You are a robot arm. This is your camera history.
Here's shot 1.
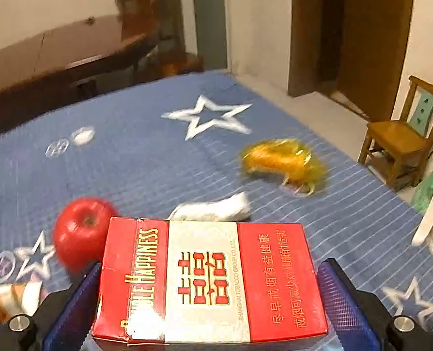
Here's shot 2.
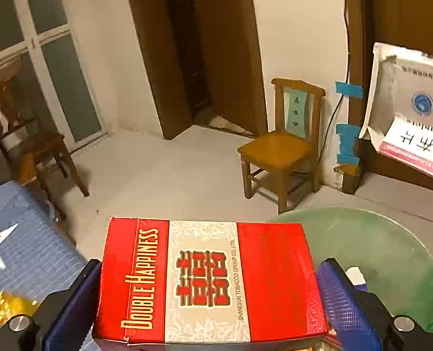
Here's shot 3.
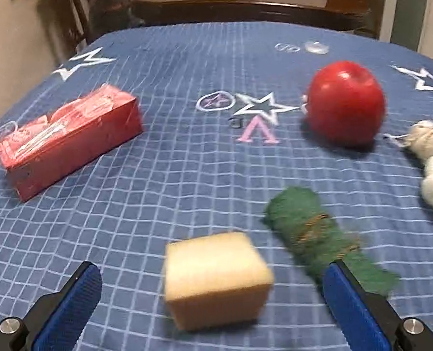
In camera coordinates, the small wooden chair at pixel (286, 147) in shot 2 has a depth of 126.2cm.
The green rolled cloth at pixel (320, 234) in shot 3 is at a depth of 16.2cm.
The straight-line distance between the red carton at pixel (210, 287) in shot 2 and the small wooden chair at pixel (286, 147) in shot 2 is 120.9cm.
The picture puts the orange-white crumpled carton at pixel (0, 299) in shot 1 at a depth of 19.7cm.
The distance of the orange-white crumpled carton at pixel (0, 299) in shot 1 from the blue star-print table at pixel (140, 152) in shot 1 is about 29.2cm.
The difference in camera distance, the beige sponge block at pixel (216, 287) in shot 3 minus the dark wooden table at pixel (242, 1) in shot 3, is -74.3cm.
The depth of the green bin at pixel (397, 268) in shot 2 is 28.7cm.
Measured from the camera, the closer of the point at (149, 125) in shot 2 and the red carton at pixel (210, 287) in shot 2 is the red carton at pixel (210, 287) in shot 2.
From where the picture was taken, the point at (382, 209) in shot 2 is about 119.2cm away.
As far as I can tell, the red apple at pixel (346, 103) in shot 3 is 22.9cm from the camera.
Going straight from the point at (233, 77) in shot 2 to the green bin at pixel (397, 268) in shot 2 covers 178.8cm.
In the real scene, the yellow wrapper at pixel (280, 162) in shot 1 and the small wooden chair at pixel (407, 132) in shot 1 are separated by 125.0cm, point to point.
